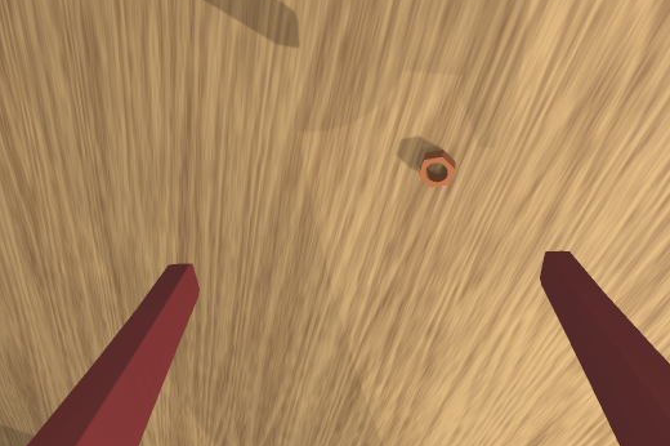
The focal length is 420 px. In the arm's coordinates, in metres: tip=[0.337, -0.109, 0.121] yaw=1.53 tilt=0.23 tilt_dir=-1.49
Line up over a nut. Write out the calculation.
Nut: pixel (437, 178)
Spot straight below the gripper: (402, 156)
Gap right in the image ≈ 0.015 m
Gap up in the image ≈ -0.006 m
Image right, in the arm's axes = (cos(yaw), sin(yaw)) = (cos(1.53), sin(1.53)) = (0.041, 0.999)
Image up, in the arm's axes = (-sin(yaw), cos(yaw)) = (-0.999, 0.041)
Move = gap right × image right + gap up × image up = 0.015 × (0.041, 0.999) + (-0.006) × (-0.999, 0.041) = (0.007, 0.015) m
New position = tip + move = (0.337, -0.109) + (0.007, 0.015) = (0.344, -0.094) m
Distance to move = √(0.007² + 0.015²) = 0.017 m
Already lined up (within 0.02 m)? 0.017 < 0.02, so yes
